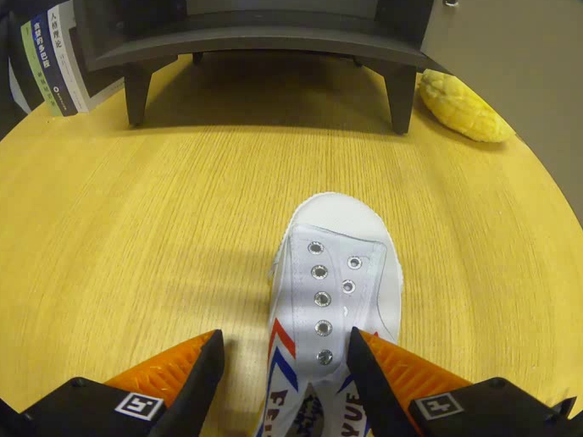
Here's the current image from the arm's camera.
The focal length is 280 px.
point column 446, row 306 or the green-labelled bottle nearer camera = can't see any green-labelled bottle
white shoe pixel = column 329, row 310
Euclidean distance point column 525, row 172 to point column 410, row 249 (cm) = 28.2
